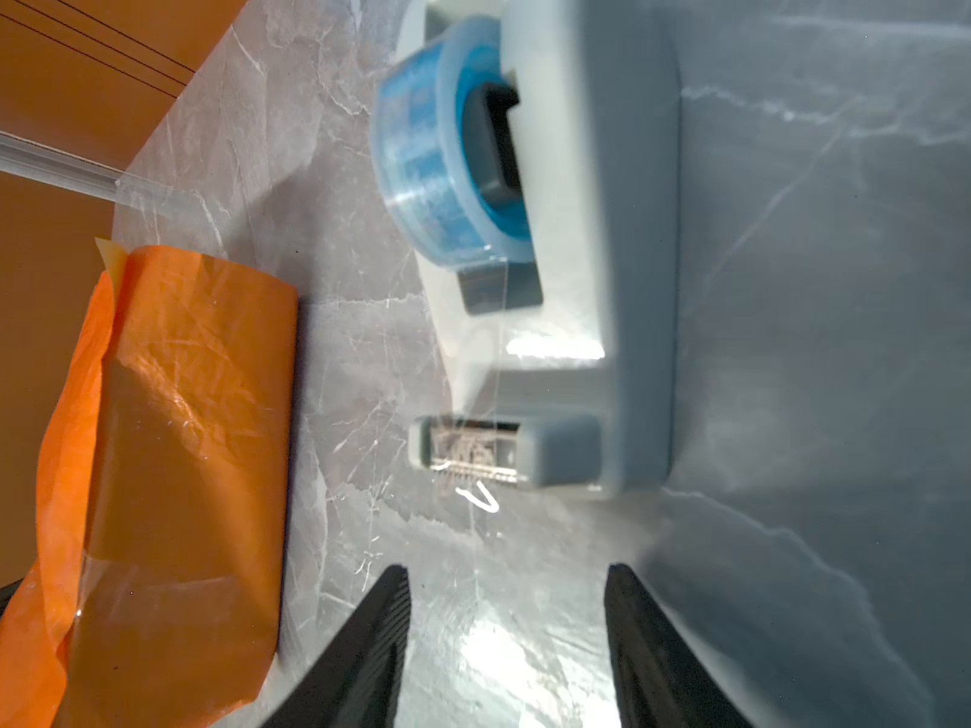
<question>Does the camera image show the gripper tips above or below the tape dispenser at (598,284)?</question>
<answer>Below</answer>
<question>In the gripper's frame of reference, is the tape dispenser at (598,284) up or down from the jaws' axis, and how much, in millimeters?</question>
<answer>Up 63mm</answer>
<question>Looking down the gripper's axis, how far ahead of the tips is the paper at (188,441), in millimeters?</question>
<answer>86mm</answer>
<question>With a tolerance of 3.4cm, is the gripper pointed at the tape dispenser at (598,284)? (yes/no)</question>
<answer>No</answer>
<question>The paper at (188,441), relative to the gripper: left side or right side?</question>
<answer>Left</answer>
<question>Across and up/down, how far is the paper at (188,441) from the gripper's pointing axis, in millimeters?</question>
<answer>Left 140mm; down 29mm</answer>
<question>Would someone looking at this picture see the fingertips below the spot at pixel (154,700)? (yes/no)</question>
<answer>No</answer>
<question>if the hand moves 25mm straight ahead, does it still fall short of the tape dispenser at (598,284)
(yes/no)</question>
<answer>No</answer>
